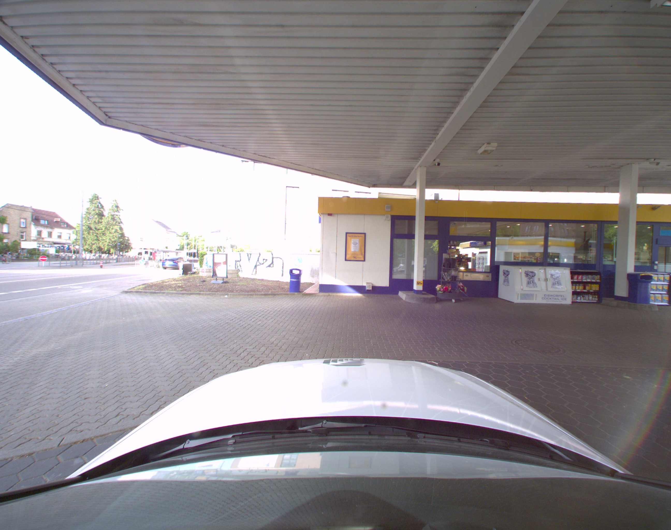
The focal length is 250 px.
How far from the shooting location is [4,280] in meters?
14.7

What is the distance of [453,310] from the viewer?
6992 mm

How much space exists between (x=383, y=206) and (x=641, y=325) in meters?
7.34

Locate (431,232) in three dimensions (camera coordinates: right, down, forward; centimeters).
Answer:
(341, -113, 936)

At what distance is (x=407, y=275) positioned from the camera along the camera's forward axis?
940 cm

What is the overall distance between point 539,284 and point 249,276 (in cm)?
1631

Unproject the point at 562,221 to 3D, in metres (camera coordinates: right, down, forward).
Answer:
(8.08, -1.51, 9.12)

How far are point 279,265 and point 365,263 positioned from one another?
8179 millimetres

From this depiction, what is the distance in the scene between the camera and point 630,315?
6917 millimetres

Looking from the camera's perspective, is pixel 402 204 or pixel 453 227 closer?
pixel 402 204

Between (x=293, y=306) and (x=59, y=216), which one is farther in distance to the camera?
(x=59, y=216)

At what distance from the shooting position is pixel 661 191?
1042 centimetres

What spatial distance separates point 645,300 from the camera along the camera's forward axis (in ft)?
27.7

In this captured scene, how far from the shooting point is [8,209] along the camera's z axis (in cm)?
5726

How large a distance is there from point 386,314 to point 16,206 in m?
94.2

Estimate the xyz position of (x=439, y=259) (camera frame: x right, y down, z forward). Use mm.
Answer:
(3683, -160, 9289)

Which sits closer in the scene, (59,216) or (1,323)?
(1,323)

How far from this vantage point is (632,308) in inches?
301

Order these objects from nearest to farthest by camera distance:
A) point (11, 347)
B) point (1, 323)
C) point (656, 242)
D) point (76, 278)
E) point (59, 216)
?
point (11, 347), point (1, 323), point (656, 242), point (76, 278), point (59, 216)

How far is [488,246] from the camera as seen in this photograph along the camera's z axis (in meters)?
9.73

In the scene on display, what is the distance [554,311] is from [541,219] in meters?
3.73

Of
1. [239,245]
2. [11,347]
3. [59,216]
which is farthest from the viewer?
[59,216]

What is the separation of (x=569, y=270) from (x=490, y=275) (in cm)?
231
